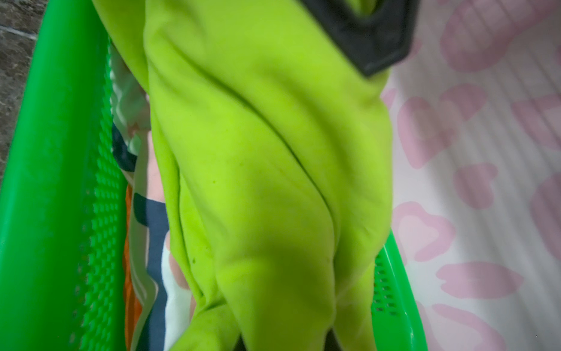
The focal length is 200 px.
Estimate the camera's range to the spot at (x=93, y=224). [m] ~0.092 meters
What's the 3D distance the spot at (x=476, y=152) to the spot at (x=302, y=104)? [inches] ~8.1 inches
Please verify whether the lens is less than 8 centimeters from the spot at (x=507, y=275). no
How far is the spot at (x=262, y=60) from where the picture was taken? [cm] ~6.0 centimeters
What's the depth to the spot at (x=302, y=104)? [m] ~0.064 meters
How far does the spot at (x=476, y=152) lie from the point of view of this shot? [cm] ~18.1 centimeters
